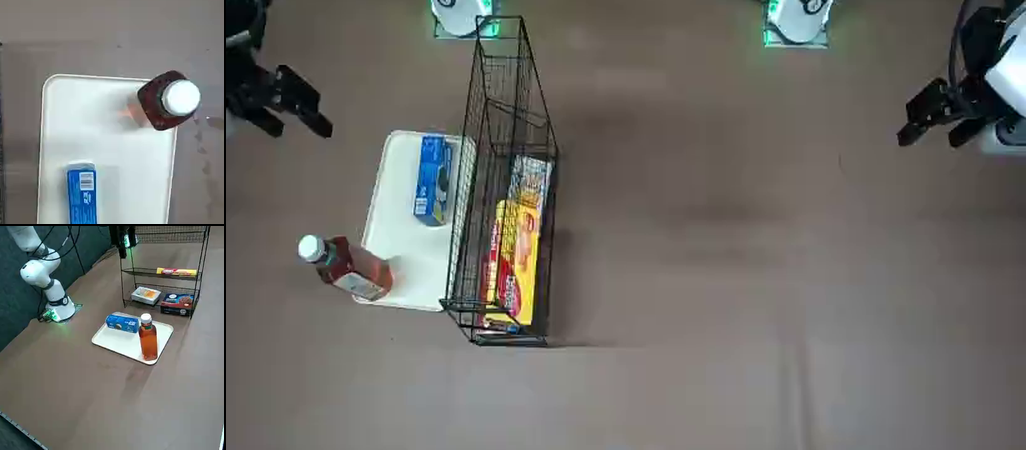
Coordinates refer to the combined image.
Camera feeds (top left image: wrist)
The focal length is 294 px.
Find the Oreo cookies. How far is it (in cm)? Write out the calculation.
Position in the image: (82, 213)
Endpoints: (69, 213), (96, 211)
Span in the image = √((96 − 69)² + (213 − 211)²) = 27 px
Actual span ≈ 5.1 cm
Depth = focal length × actual span / span in the image = 294 × 5.1 / 27 = 55.5 cm
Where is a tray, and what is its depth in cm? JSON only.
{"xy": [126, 197], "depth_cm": 59.6}
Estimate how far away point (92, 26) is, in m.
0.559
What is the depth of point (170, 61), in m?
0.561
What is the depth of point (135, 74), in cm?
56.7
